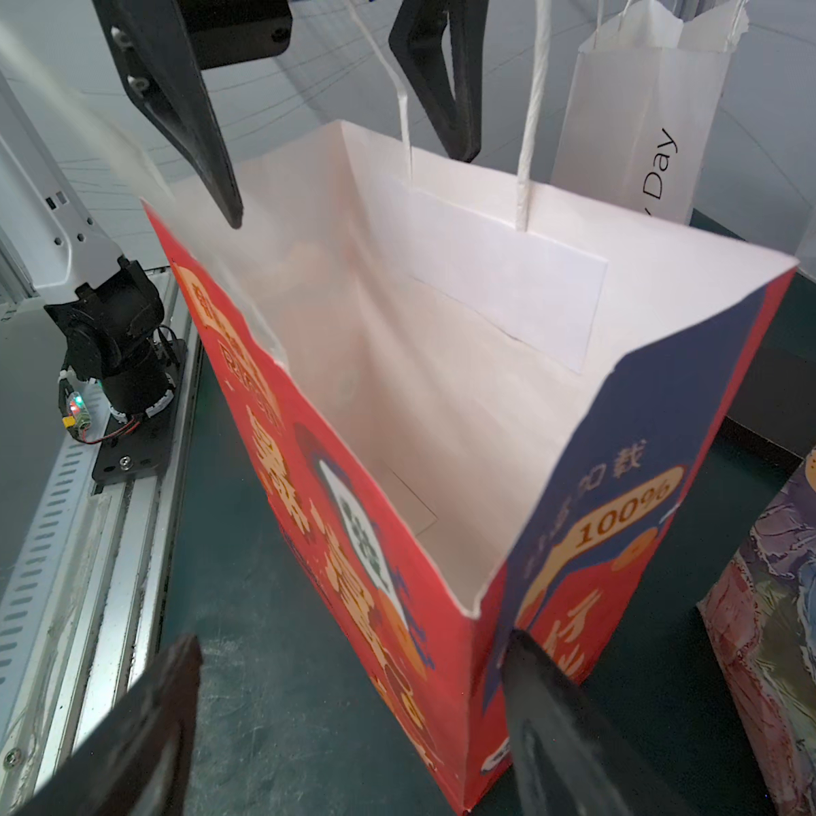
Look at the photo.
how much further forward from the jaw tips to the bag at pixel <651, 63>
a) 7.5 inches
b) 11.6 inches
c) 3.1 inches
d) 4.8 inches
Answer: b) 11.6 inches
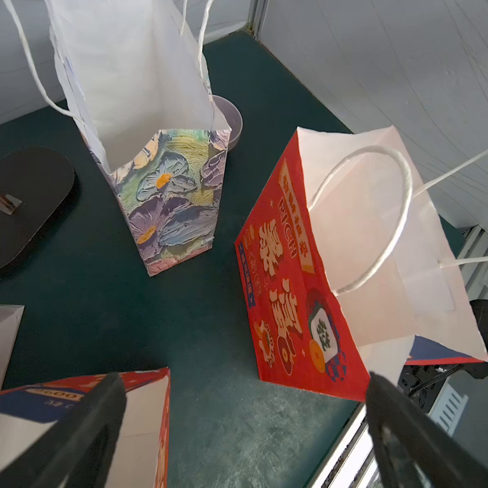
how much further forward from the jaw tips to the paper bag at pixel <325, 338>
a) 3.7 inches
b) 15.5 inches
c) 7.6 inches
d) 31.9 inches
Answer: a) 3.7 inches
